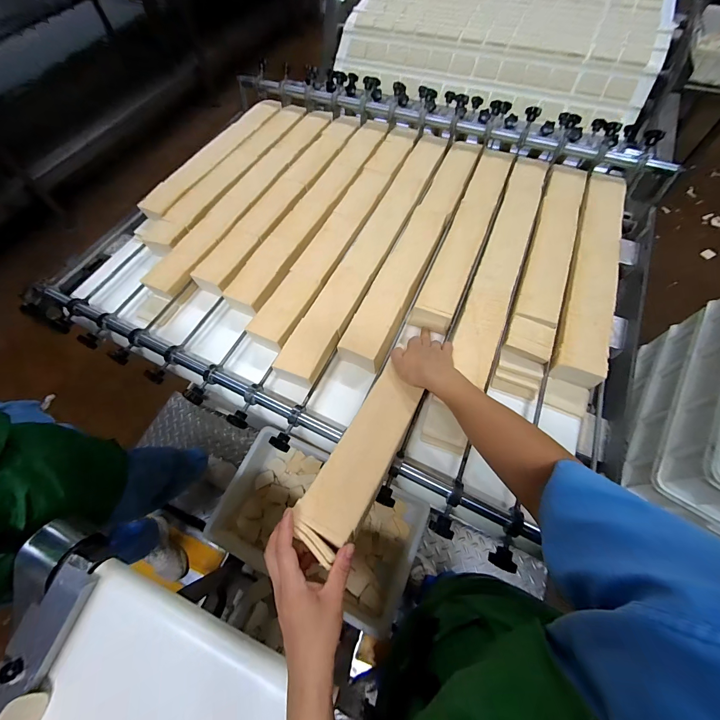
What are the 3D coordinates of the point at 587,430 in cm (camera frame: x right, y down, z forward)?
(38.9, 12.1, 54.0)

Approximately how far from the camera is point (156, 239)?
2.516 ft

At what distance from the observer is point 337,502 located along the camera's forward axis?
0.392m

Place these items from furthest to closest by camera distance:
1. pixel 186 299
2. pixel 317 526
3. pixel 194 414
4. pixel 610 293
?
pixel 194 414
pixel 186 299
pixel 610 293
pixel 317 526

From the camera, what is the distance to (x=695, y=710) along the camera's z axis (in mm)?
149

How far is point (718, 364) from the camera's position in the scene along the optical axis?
2.635 feet

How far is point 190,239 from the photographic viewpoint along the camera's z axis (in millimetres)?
736

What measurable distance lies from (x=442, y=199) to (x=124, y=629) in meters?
1.020

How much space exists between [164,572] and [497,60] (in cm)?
217.5

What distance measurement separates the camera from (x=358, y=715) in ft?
1.405

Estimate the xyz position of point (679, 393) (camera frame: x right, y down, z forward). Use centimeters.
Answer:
(88.8, 9.3, 88.0)

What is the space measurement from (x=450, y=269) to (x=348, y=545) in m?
0.536

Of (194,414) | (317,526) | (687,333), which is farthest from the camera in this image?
(194,414)

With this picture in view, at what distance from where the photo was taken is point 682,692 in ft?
0.503

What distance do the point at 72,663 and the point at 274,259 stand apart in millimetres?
749

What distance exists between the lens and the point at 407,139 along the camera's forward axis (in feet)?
2.824

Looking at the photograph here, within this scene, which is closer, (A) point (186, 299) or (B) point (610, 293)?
(B) point (610, 293)

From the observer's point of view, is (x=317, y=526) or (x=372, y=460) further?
(x=372, y=460)

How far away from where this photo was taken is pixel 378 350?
57.5 cm

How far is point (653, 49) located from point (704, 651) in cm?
157.0

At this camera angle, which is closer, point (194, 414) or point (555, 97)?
point (555, 97)

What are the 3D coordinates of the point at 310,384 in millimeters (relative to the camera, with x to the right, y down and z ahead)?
(-89, 44, 567)

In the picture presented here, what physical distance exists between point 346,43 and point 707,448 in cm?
175.4
